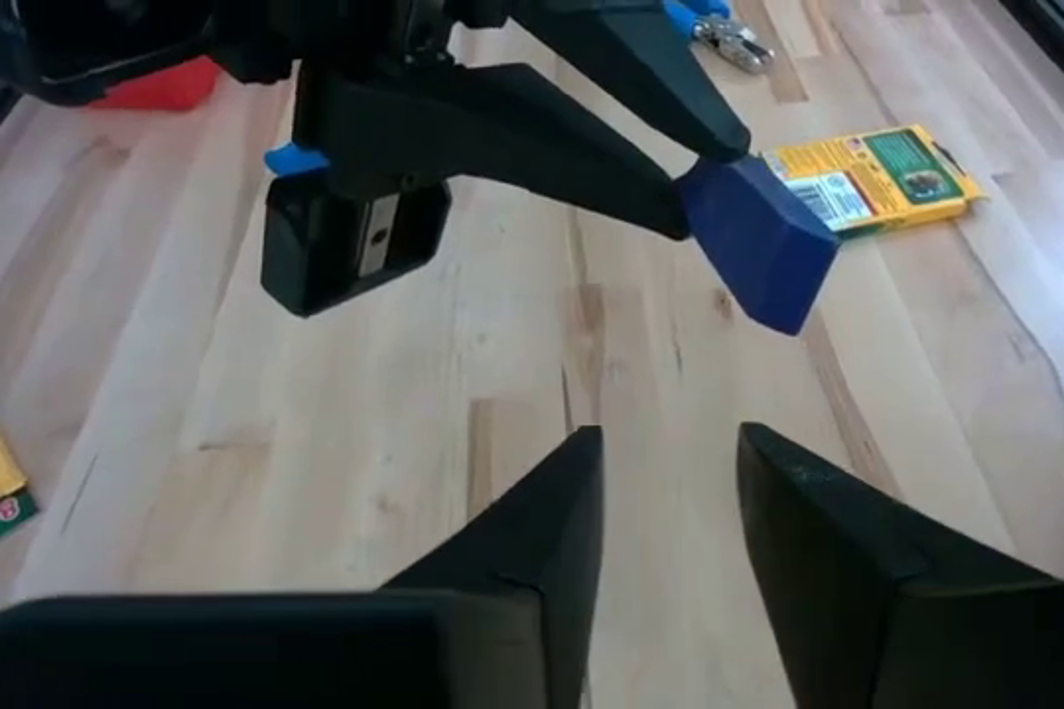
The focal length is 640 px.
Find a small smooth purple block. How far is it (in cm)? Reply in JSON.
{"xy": [767, 243], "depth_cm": 10.6}
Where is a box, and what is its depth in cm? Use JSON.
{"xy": [881, 180], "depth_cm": 37.2}
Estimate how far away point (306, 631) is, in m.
0.035
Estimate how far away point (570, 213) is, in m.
0.373
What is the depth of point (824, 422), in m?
0.294
